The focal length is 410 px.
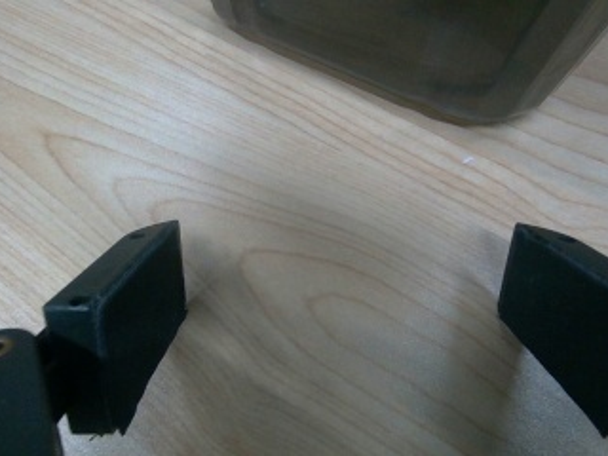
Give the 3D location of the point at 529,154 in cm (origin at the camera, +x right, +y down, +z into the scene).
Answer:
(6.8, -2.2, 12.4)

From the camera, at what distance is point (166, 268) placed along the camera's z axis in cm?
8.2

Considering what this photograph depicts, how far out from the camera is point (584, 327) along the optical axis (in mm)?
69

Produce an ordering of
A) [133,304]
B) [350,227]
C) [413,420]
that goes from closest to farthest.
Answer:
1. [133,304]
2. [413,420]
3. [350,227]

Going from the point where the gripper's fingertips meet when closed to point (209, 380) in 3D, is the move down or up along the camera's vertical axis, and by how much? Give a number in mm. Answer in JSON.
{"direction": "down", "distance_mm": 26}

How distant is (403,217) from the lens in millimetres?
114

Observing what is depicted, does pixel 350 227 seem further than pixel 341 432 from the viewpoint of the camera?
Yes

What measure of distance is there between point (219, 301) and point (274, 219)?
27mm

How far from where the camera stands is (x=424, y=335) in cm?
9.9

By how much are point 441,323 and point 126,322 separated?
71 millimetres

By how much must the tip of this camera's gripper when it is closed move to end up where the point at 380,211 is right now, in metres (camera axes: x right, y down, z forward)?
(0.013, -0.013, 0.002)

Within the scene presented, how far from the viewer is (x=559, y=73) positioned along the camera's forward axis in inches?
4.47

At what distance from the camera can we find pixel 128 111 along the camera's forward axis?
132 mm

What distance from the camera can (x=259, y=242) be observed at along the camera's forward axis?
11.0cm

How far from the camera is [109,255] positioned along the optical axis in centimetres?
7.4

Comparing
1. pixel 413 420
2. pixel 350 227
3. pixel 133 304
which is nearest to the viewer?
pixel 133 304

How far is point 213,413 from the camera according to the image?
0.090 m

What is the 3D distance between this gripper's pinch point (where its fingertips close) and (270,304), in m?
0.022

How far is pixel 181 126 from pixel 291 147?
3.6 centimetres

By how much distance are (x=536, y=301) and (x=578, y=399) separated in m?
0.018

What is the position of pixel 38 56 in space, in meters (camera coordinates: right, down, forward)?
(-0.094, -0.061, 0.145)

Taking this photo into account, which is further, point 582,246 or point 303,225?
point 303,225

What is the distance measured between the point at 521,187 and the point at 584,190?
0.018 metres

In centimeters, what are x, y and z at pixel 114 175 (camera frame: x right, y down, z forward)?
(-5.5, -1.5, 12.0)

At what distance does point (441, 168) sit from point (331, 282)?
0.160ft

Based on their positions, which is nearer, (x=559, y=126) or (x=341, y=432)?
(x=341, y=432)

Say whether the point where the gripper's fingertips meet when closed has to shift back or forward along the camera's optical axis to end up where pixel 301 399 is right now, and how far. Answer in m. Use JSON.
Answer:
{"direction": "back", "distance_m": 0.021}
